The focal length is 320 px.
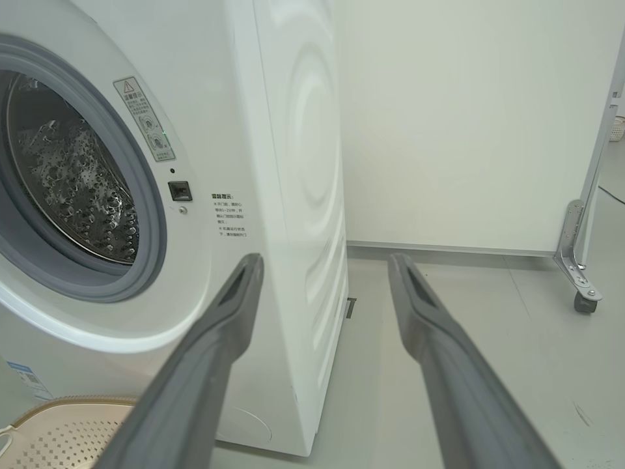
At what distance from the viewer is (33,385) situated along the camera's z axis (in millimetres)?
555

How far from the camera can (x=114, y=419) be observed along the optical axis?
46.1 cm

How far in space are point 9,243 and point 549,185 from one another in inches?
41.64

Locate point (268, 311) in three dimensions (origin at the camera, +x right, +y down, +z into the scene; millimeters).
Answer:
(-49, 83, 342)

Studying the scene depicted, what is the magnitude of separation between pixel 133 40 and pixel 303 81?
198mm

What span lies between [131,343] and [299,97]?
40.1 centimetres

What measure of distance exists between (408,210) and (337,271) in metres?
0.31

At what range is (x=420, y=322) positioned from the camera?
0.08 metres

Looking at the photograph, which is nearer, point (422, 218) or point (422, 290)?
point (422, 290)

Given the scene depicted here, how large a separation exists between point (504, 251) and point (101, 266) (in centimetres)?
93.7

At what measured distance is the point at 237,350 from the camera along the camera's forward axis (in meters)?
0.08

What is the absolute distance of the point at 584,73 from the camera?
0.65m

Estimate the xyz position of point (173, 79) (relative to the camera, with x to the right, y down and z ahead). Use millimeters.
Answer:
(-112, -124, 261)

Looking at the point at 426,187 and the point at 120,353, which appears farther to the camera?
the point at 426,187

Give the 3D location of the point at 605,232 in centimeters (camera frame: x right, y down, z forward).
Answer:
(100.1, -0.9, 106.1)

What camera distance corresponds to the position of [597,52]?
62.3 centimetres

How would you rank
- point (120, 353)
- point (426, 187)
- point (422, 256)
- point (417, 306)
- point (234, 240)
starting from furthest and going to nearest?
point (422, 256) > point (426, 187) > point (120, 353) > point (234, 240) > point (417, 306)

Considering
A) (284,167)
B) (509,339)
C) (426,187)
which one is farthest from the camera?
(426,187)

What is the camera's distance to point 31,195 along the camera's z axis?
1.589 feet

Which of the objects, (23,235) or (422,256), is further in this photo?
(422,256)

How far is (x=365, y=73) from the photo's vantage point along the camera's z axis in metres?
0.74

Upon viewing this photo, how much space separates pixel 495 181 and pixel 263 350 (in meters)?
0.71

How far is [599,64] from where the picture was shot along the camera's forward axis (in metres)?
0.63
